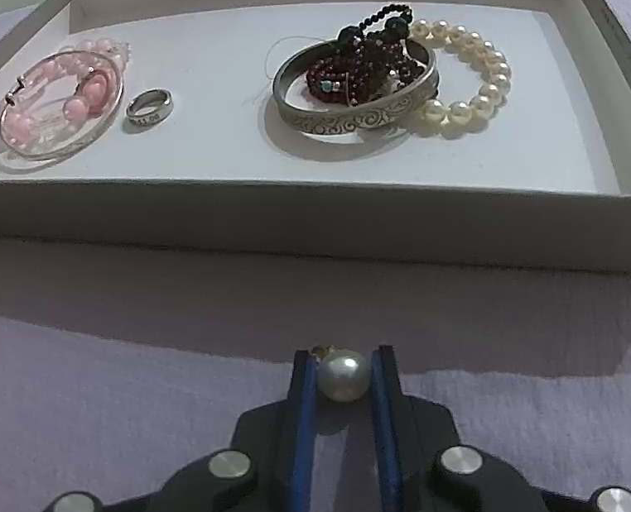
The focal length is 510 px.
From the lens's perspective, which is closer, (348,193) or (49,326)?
(348,193)

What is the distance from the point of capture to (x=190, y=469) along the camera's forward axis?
77mm

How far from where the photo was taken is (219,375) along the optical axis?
0.435ft

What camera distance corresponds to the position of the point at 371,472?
11.1 centimetres

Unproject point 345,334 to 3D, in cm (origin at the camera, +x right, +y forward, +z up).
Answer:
(0.8, 13.5, -2.1)

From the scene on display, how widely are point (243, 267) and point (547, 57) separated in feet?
0.549

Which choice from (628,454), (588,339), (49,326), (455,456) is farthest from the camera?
(49,326)

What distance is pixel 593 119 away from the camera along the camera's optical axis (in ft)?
0.572

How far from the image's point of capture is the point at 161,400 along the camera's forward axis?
0.130 metres

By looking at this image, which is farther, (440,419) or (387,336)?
(387,336)

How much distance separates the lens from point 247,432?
9.1 cm

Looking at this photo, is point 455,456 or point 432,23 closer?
point 455,456

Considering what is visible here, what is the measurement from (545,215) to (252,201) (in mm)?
75

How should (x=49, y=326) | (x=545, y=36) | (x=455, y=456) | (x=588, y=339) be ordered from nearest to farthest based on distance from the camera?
1. (x=455, y=456)
2. (x=588, y=339)
3. (x=49, y=326)
4. (x=545, y=36)

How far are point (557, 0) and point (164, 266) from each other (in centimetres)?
23.8

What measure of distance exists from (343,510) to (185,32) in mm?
252

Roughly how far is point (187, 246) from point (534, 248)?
0.103 m

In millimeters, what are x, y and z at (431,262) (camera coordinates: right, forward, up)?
(33, 141, -2)

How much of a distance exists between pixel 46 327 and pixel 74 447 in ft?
0.147

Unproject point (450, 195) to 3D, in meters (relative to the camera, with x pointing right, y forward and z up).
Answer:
(0.032, 0.117, 0.014)

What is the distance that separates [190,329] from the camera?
0.468 ft

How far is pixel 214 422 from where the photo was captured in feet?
0.408

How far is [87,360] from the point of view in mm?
140
